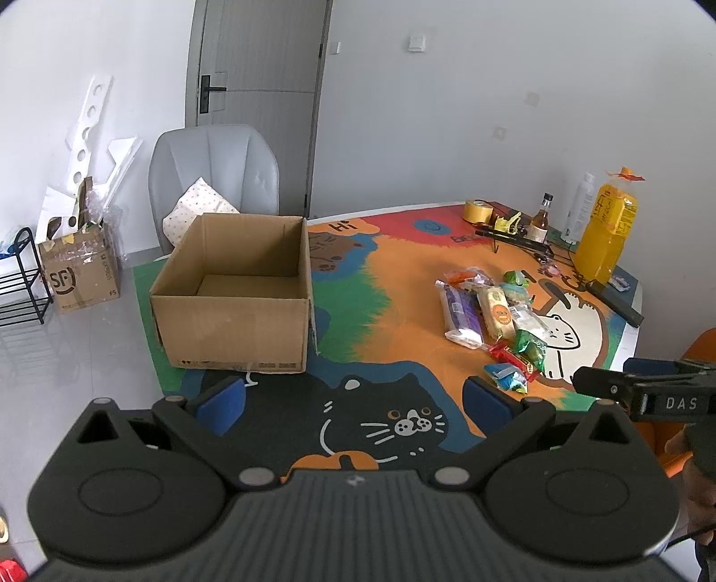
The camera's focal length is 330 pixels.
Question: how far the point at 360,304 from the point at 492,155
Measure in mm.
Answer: 1023

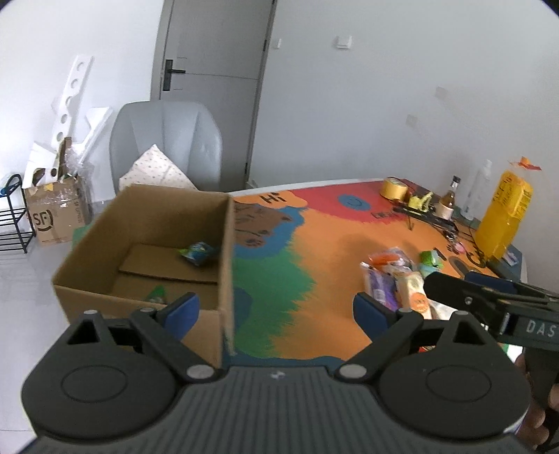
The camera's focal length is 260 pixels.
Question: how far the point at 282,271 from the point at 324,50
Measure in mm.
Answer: 1480

